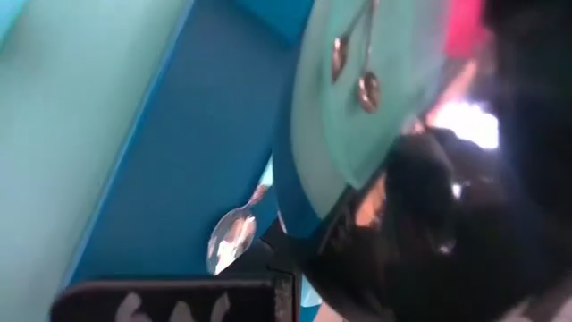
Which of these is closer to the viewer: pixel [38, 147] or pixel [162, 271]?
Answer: pixel [38, 147]
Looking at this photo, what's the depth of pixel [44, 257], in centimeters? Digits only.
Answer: 18.9
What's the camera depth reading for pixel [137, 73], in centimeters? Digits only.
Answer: 18.2
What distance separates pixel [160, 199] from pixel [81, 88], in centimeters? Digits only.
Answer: 8.9
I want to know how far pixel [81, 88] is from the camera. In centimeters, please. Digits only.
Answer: 17.0
